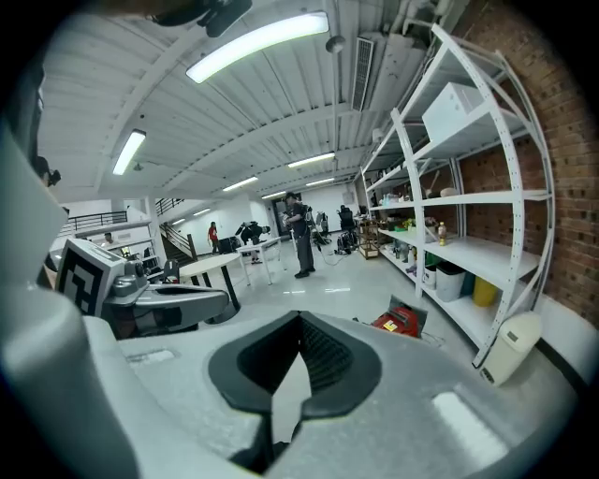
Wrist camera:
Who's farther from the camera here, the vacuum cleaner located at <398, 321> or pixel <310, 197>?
pixel <310, 197>

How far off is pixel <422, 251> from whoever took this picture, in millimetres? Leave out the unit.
1114

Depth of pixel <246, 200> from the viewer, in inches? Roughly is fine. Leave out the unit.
191

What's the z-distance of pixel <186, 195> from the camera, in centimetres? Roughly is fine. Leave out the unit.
368

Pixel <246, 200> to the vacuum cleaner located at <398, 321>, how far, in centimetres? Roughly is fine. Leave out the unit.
528

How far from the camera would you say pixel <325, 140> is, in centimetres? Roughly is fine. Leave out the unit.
300

